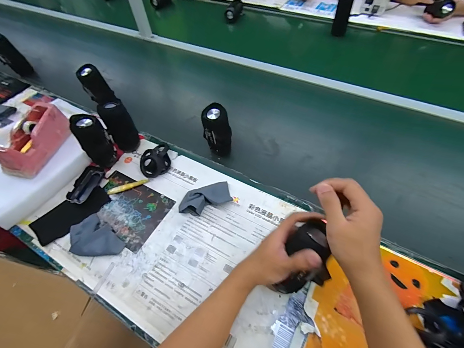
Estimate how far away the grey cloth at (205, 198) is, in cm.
53.5
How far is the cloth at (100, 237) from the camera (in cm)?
48.9
